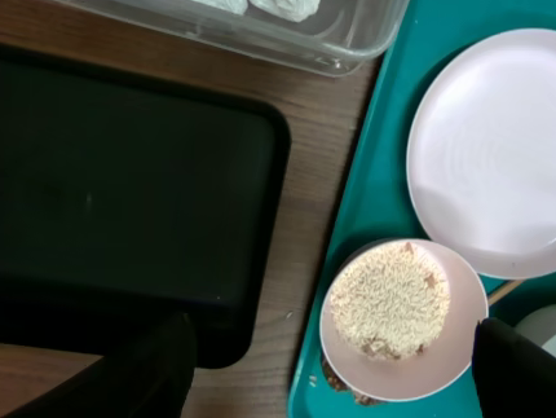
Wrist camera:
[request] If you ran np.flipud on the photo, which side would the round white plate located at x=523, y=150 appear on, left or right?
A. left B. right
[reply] B
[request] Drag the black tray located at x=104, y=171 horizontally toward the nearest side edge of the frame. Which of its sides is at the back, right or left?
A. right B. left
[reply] A
